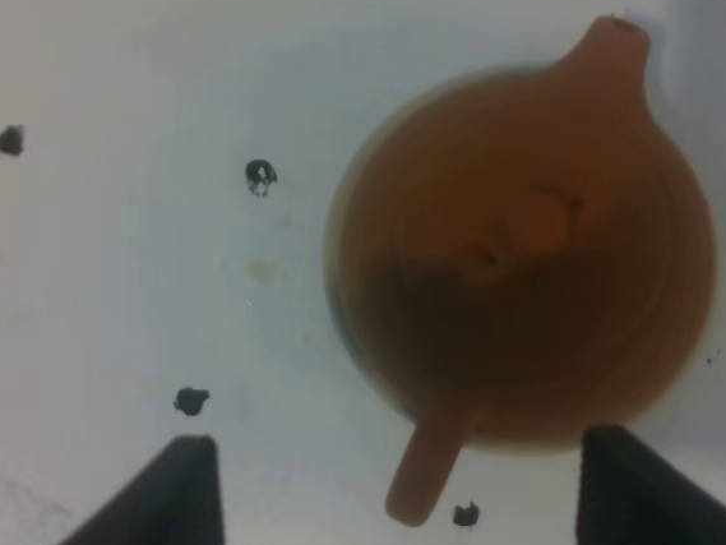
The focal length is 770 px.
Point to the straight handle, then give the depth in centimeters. 425,472, 17 centimeters
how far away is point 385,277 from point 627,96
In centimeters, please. 7 centimeters.
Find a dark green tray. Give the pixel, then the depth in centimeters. Can't see any dark green tray.
